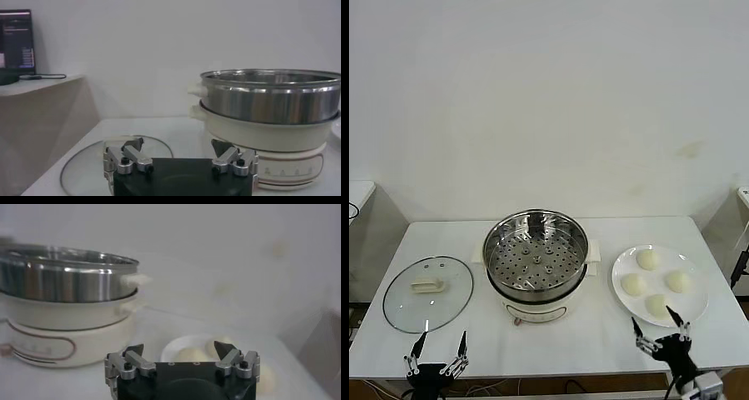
From the viewpoint of this photo, point (175,154) is 20 inches away.
From the viewpoint of this photo, point (249,89) is 12 inches away.
From the viewpoint of this photo, point (6,137) is 34 inches away.
From the viewpoint of this photo, the lid at (85,165) is 18 inches away.
From the viewpoint of this photo, point (159,121) is 29 inches away.
From the viewpoint of this photo, point (114,96) is 31 inches away.
The z-distance from the camera to point (209,96) is 15 inches.
